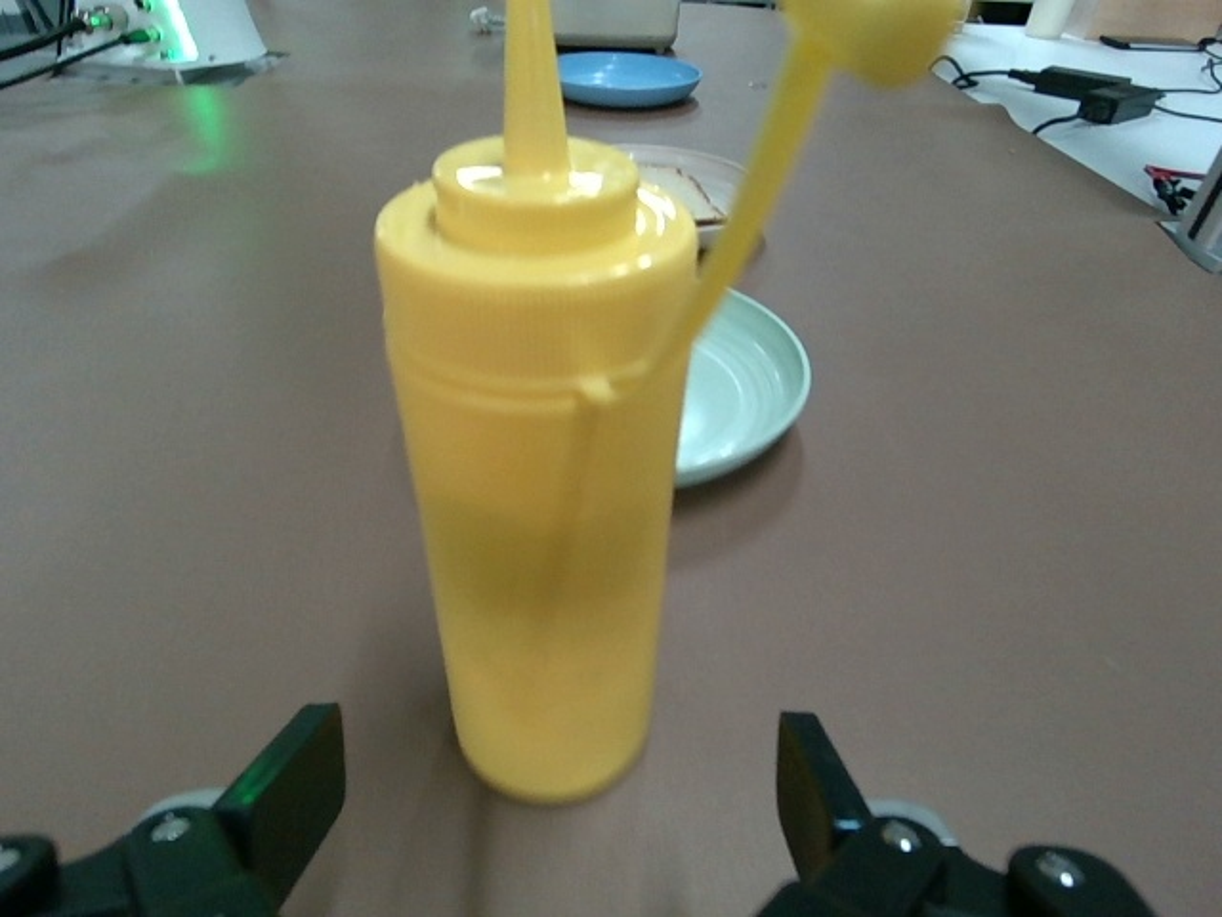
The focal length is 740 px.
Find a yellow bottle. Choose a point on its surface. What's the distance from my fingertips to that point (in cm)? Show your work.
Where the fingertips would meet: pixel (567, 730), depth ≈ 16.4 cm
Yellow bottle: pixel (537, 272), depth ≈ 11.9 cm
Forward = object depth - fingertip depth = 11.9 - 16.4 = -4.5 cm
Right of the fingertips ≈ -0.2 cm
Down from the fingertips ≈ -9.0 cm
Total distance = √(forward² + right² + down²) = √((-4.5)² + (-0.2)² + (-9.0)²) = 10.1 cm
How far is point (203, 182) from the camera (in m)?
0.618
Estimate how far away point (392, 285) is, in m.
0.128
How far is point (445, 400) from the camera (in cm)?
13.3
